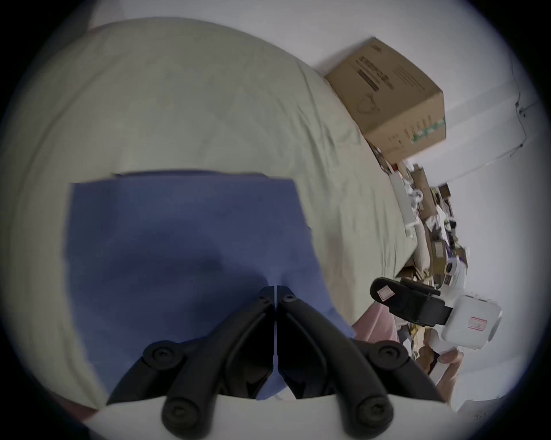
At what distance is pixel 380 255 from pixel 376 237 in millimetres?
43

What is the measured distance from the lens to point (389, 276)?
347 mm

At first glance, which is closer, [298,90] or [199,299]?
[199,299]

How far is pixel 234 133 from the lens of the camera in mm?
170

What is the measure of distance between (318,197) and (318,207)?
0.017m

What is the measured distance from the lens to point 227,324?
65 mm

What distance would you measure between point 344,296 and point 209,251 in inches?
7.46

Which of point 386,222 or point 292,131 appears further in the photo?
point 386,222

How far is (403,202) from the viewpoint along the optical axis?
63.4 centimetres

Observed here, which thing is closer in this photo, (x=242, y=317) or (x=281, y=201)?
(x=242, y=317)

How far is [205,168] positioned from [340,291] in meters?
0.220

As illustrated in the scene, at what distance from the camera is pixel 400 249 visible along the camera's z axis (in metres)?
0.479

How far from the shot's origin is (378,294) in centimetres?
18.4

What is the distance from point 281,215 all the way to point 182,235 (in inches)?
3.96

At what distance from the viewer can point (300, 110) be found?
0.959ft

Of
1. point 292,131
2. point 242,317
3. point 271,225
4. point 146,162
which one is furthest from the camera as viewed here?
point 292,131

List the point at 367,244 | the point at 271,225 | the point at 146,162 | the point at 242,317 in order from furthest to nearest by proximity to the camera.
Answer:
the point at 367,244 > the point at 271,225 > the point at 146,162 > the point at 242,317

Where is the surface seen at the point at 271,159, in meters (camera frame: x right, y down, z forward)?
(-0.005, -0.076, 0.193)

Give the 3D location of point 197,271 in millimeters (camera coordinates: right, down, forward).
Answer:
(-59, 39, 111)

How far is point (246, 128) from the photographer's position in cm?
18.4

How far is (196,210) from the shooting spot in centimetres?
12.3

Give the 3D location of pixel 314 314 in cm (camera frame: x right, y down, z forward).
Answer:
(1.9, 4.7, 7.2)

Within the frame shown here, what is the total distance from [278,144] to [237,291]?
7.42 inches
